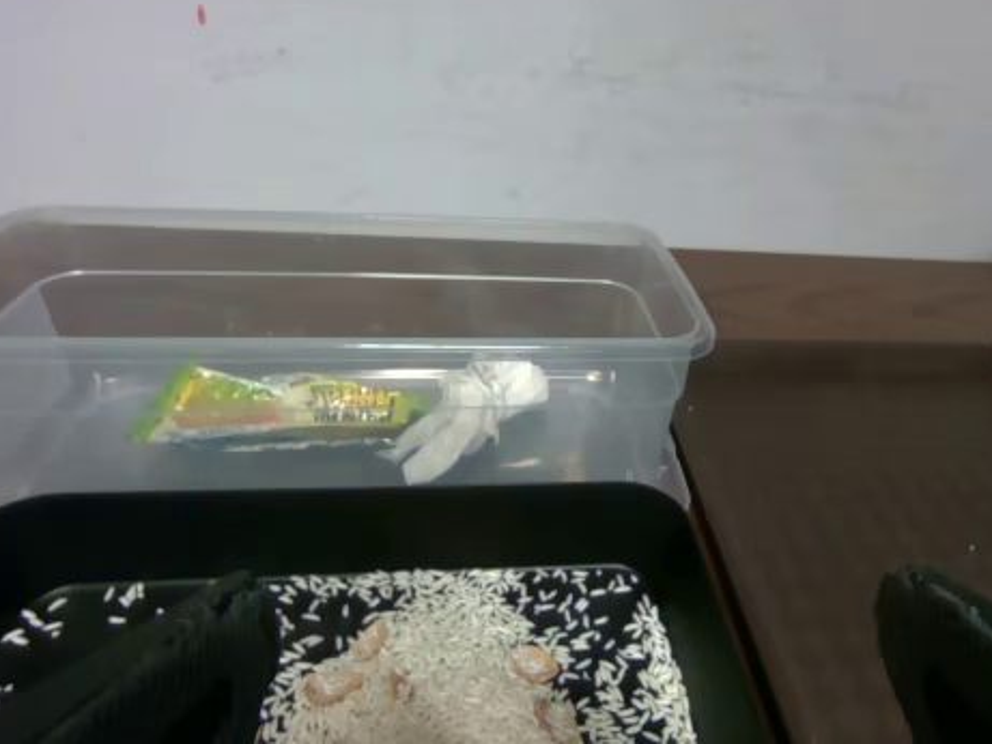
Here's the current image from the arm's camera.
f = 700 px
Exercise: find the lateral displacement from the fingertips to the black tray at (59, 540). (Unit: mm)
left by 194mm

Project the fingertip-to-black tray vector onto the approach axis: how long is it (mm)?
133mm

